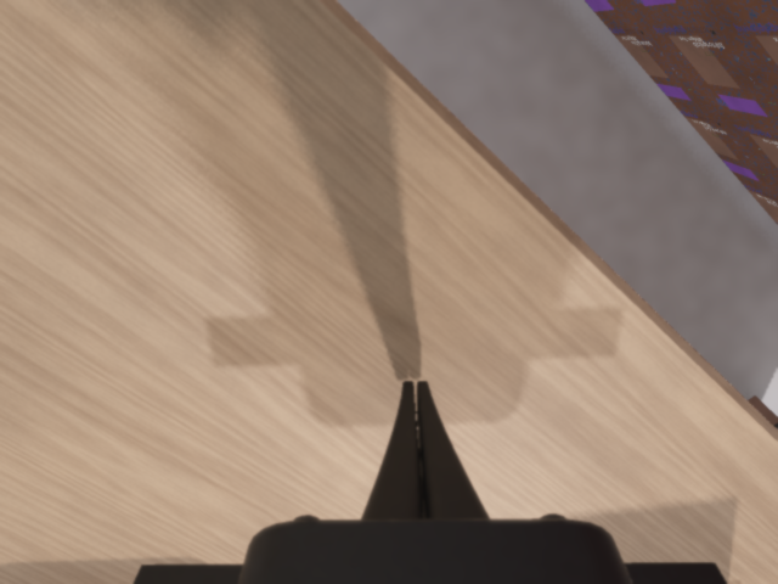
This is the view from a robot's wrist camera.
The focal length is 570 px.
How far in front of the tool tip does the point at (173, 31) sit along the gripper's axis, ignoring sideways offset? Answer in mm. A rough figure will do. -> That'd be 5 mm.
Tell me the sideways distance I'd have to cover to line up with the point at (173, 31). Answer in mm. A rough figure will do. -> My estimate is 47 mm to the left.
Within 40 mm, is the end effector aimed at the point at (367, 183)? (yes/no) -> no
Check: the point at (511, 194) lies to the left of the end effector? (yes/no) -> no
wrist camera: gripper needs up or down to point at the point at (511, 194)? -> Should be up.
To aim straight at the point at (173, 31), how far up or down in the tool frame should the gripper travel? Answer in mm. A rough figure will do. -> Approximately 80 mm up.
